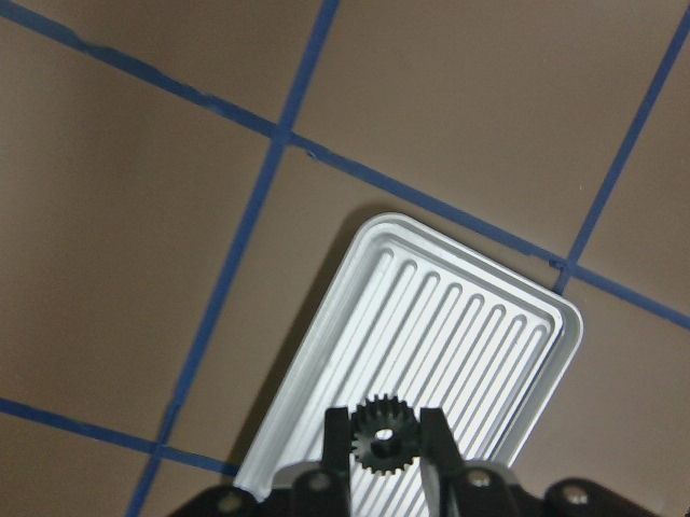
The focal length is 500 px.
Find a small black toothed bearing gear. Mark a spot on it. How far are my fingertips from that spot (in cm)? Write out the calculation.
Where the fingertips would meet: at (383, 439), depth: about 16.0 cm
Small black toothed bearing gear: at (384, 424), depth: about 15.5 cm
Ahead = object depth - fingertip depth = 15.5 - 16.0 = -0.5 cm
Right of the fingertips: about 0.0 cm
Down from the fingertips: about -0.6 cm
Distance = sqrt(ahead^2 + right^2 + down^2) = sqrt((-0.5)^2 + 0.0^2 + (-0.6)^2) = 0.8 cm
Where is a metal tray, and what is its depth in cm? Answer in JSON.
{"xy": [423, 322], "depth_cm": 37.0}
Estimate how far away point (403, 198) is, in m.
0.350
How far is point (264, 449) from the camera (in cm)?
36.9
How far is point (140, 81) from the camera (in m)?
0.307
